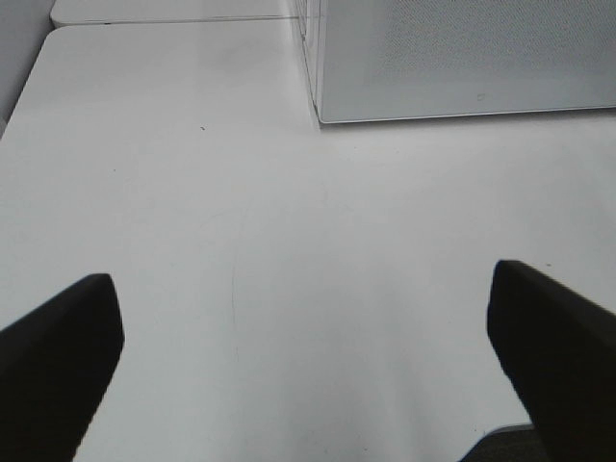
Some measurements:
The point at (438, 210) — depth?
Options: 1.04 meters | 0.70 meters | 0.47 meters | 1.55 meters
0.47 meters
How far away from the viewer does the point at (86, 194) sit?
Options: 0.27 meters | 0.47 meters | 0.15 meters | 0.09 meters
0.47 meters
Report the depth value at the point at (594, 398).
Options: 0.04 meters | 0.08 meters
0.08 meters
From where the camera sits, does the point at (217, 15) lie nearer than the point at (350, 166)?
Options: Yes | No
No
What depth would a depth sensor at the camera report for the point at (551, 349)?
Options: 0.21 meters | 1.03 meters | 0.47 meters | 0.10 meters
0.10 meters
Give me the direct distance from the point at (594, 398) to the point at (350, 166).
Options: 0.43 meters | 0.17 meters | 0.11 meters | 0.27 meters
0.43 meters
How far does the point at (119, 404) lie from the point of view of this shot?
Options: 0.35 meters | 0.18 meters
0.35 meters
